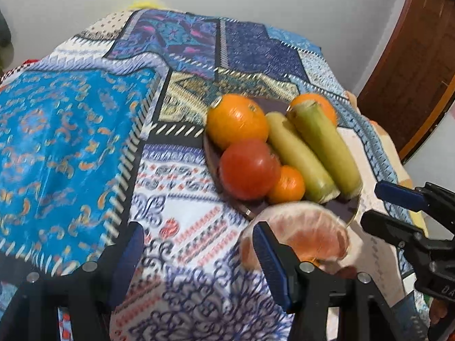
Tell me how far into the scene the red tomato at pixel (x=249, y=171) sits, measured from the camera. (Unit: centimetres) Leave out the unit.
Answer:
14.3
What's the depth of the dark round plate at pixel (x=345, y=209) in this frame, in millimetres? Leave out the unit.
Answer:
181
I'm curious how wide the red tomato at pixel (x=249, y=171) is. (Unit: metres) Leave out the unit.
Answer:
0.046
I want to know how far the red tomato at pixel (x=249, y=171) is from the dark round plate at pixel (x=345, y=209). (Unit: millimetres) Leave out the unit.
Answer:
133
